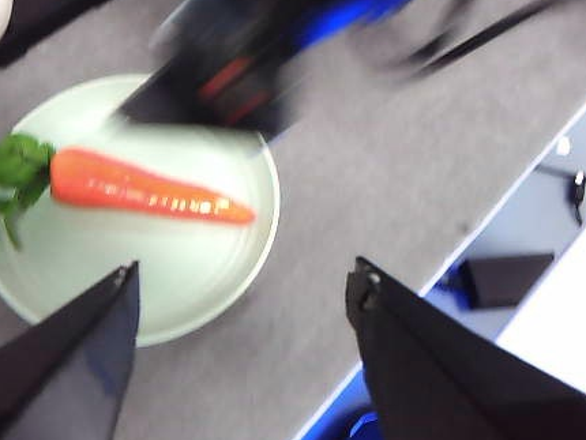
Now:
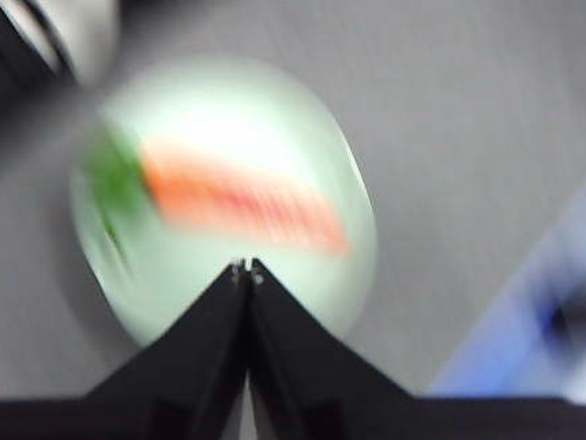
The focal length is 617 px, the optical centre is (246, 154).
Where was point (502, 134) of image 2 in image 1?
[410, 111]
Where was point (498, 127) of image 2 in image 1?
[406, 104]
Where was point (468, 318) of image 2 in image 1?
hidden
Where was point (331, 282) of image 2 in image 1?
[237, 262]
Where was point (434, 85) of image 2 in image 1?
[345, 60]
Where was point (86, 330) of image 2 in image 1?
out of view
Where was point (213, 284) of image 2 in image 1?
on the gripper
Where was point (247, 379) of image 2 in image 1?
on the gripper
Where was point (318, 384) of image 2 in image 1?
on the gripper
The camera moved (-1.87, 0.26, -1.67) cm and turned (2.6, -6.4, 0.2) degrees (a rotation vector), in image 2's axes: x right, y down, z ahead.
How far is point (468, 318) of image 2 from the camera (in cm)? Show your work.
In image 1: hidden, so can't triangulate
Estimated depth: about 41.6 cm
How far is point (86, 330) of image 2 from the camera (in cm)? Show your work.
In image 1: out of view, so can't triangulate
Estimated depth: about 42.3 cm
